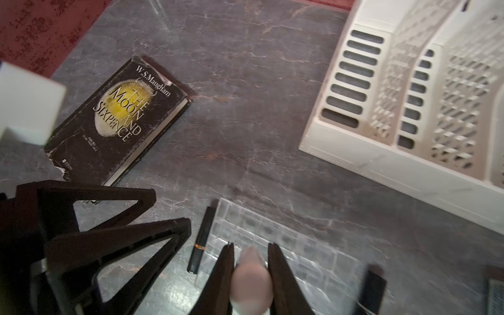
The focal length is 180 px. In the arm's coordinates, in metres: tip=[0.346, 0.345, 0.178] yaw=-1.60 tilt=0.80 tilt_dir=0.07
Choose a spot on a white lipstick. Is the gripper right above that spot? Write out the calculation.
White lipstick: at (252, 273)
Going straight down, the gripper lands at: (249, 255)
Offset right in the picture ~ 0.003 m
Offset up in the picture ~ -0.002 m
Picture right, in the arm's axes = (cos(yaw), sin(yaw)) = (cos(-1.60), sin(-1.60)) = (-0.029, -1.000)
Picture up, in the arm's axes = (-sin(yaw), cos(yaw)) = (1.000, -0.029)
Move = offset right * picture right + offset up * picture up = 0.003 * (-0.029, -1.000) + (-0.002) * (1.000, -0.029) = (-0.002, -0.003) m
New position = tip + move = (0.346, 0.345) + (-0.002, -0.003) = (0.344, 0.342) m
Length of the move = sqrt((-0.002)**2 + (-0.003)**2) = 0.004 m
Lined up (within 0.02 m)? 0.004 < 0.02, so yes
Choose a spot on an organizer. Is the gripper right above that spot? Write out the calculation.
Organizer: at (313, 245)
Going straight down, the gripper lands at: (249, 255)
Offset right in the picture ~ 0.068 m
Offset up in the picture ~ -0.013 m (measured in the arm's xy plane; from this camera angle, the point appears above the landing spot)
Picture right, in the arm's axes = (cos(yaw), sin(yaw)) = (cos(-1.60), sin(-1.60)) = (-0.029, -1.000)
Picture up, in the arm's axes = (-sin(yaw), cos(yaw)) = (1.000, -0.029)
Move = offset right * picture right + offset up * picture up = 0.068 * (-0.029, -1.000) + (-0.013) * (1.000, -0.029) = (-0.015, -0.068) m
New position = tip + move = (0.346, 0.345) + (-0.015, -0.068) = (0.331, 0.277) m
Length of the move = sqrt((-0.015)**2 + (-0.068)**2) = 0.070 m
Lined up (within 0.02 m)? 0.070 >= 0.02, so no
